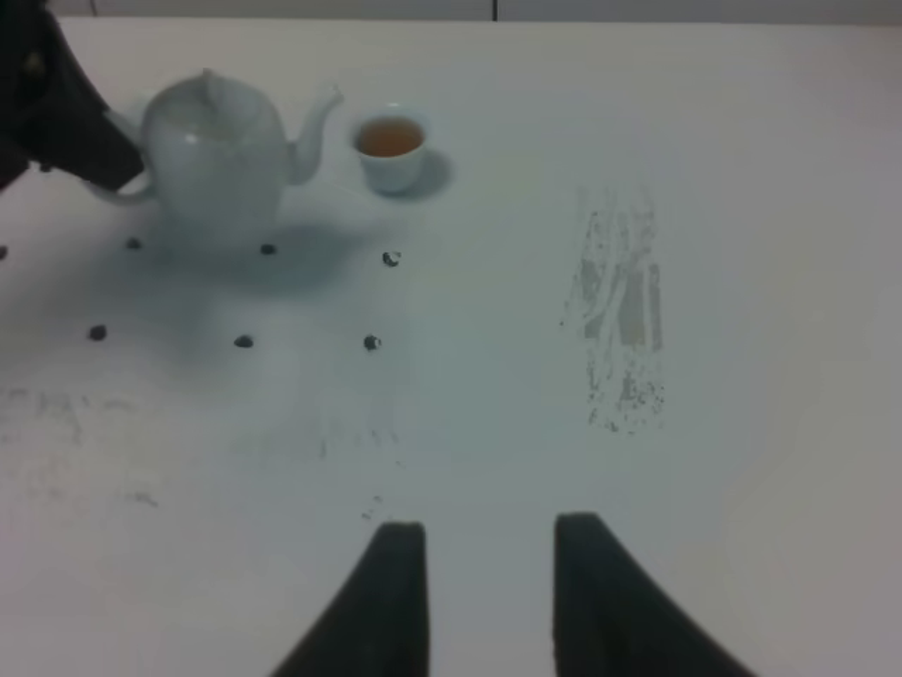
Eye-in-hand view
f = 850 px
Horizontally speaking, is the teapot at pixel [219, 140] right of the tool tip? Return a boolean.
false
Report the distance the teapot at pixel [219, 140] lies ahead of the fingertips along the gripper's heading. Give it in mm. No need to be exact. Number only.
330
